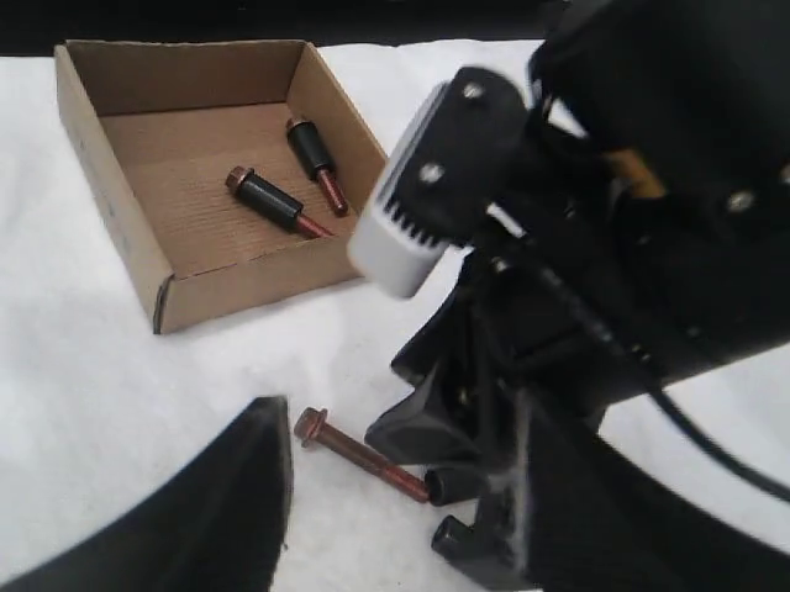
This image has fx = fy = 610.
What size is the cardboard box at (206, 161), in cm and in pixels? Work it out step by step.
True span ≈ 15.9 cm
Endpoints: (94, 194), (360, 116)
Span in pixels = √((360 − 94)² + (194 − 116)²) = 277 px
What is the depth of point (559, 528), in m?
0.094
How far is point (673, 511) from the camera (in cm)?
7.6
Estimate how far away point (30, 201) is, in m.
0.310
